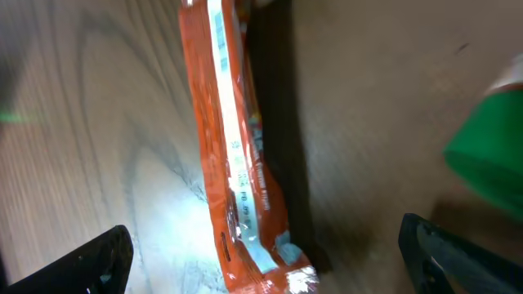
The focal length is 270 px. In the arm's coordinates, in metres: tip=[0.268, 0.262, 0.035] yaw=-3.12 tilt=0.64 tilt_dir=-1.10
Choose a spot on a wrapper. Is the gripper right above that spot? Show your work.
Wrapper: pixel (233, 163)
Going straight down, the gripper lands at: (276, 231)
Offset right in the picture ≈ -0.017 m
Offset up in the picture ≈ 0.030 m
Picture right, in the arm's axes = (cos(yaw), sin(yaw)) = (cos(-3.12), sin(-3.12)) = (-1.000, -0.022)
Picture up, in the arm's axes = (-sin(yaw), cos(yaw)) = (0.022, -1.000)
Move = offset right * picture right + offset up * picture up = -0.017 * (-1.000, -0.022) + 0.030 * (0.022, -1.000) = (0.018, -0.030) m
Target = tip + move = (0.268, 0.262) + (0.018, -0.030) = (0.286, 0.232) m
Length of the move = sqrt(0.018^2 + (-0.030)^2) = 0.035 m
Lined up (within 0.02 m)? 0.035 >= 0.02, so no
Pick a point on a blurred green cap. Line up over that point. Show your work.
Blurred green cap: pixel (490, 155)
Going straight down, the gripper lands at: (276, 231)
Offset right in the picture ≈ 0.090 m
Offset up in the picture ≈ 0.033 m
Picture right, in the arm's axes = (cos(yaw), sin(yaw)) = (cos(-3.12), sin(-3.12)) = (-1.000, -0.022)
Picture up, in the arm's axes = (-sin(yaw), cos(yaw)) = (0.022, -1.000)
Move = offset right * picture right + offset up * picture up = 0.090 * (-1.000, -0.022) + 0.033 * (0.022, -1.000) = (-0.089, -0.035) m
Target = tip + move = (0.268, 0.262) + (-0.089, -0.035) = (0.179, 0.227) m
Length of the move = sqrt((-0.089)^2 + (-0.035)^2) = 0.096 m
Lined up already (within 0.02 m)? 0.096 >= 0.02, so no
